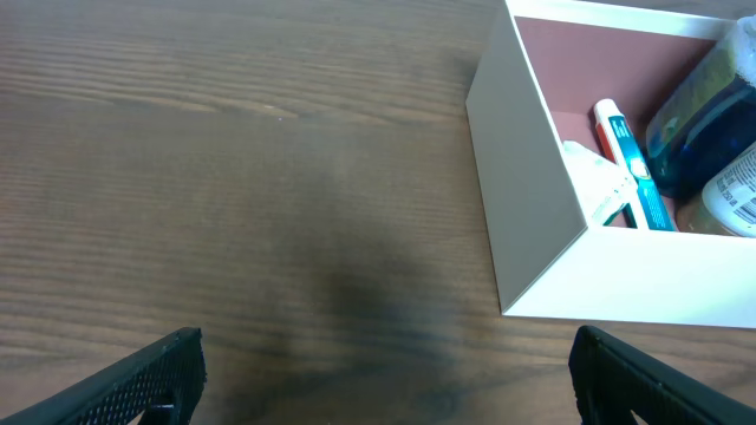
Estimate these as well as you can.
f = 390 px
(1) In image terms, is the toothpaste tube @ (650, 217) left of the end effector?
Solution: no
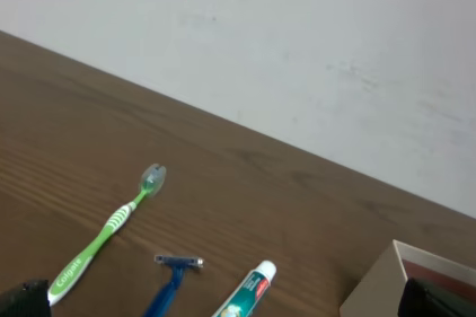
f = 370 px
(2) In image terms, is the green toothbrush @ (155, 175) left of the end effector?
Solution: yes
